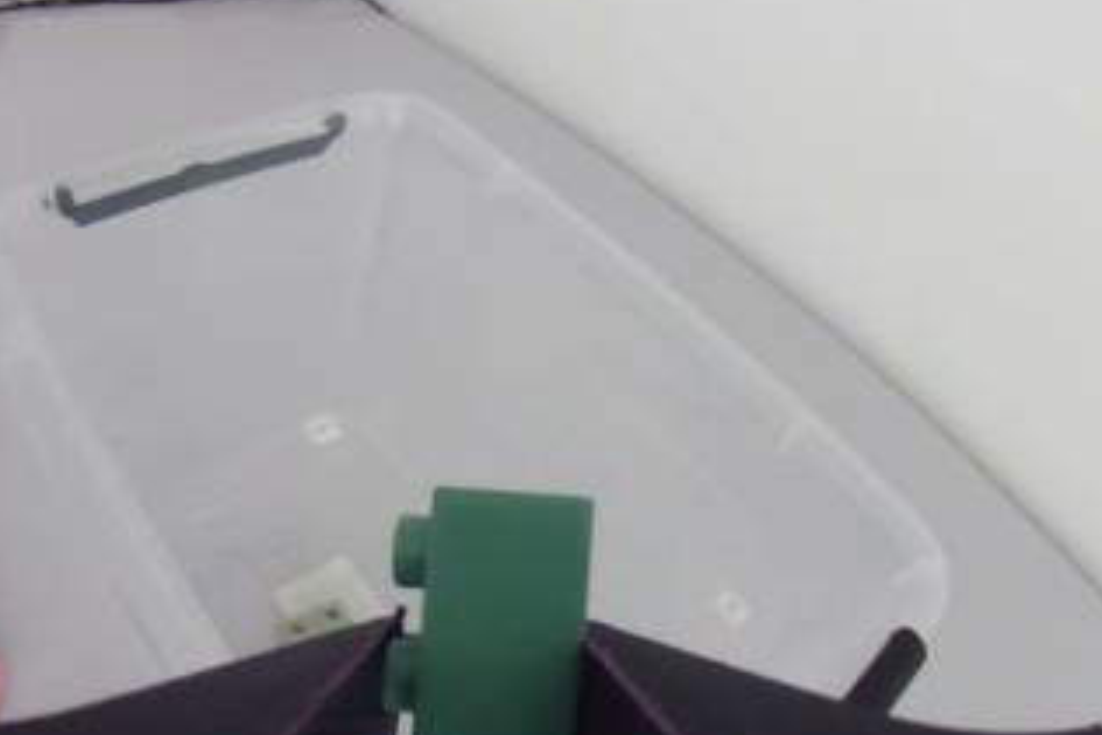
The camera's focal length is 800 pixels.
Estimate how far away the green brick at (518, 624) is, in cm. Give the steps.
Actual span ~ 2.0 cm
Endpoints: (422, 617), (582, 630)
Span in pixels = sqrt((582 - 422)**2 + (630 - 617)**2) = 161 px
Distance from the camera = focal length * actual span / span in pixels = 800 * 2.0 / 161 = 9.9 cm
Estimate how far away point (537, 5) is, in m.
0.65
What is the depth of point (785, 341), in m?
0.55
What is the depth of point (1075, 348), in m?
0.43
